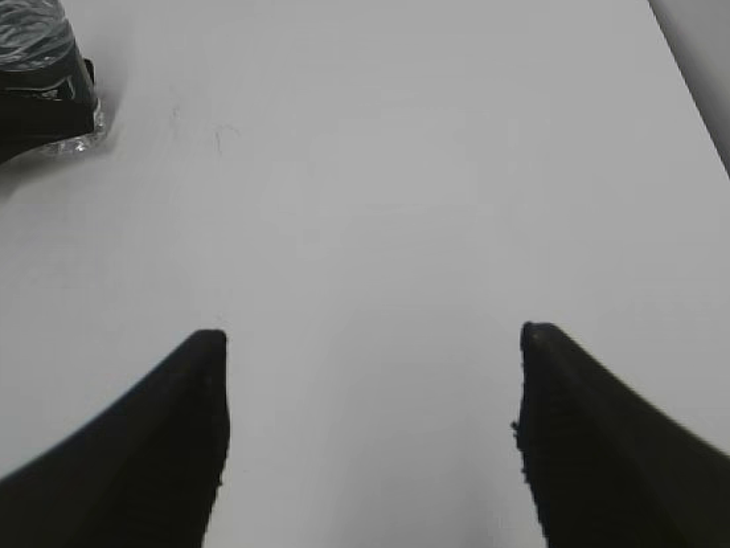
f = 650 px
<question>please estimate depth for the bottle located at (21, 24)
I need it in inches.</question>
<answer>The bottle located at (21, 24) sits about 16.1 inches away.</answer>
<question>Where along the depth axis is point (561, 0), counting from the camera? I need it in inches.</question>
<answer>Roughly 25.4 inches from the viewpoint.</answer>
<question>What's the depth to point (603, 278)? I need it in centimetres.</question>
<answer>43.9 centimetres.</answer>
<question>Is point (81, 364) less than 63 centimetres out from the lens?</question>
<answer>Yes</answer>
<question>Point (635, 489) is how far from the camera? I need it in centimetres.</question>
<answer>Roughly 7.4 centimetres from the viewpoint.</answer>
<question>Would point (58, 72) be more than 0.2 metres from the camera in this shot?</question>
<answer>Yes</answer>
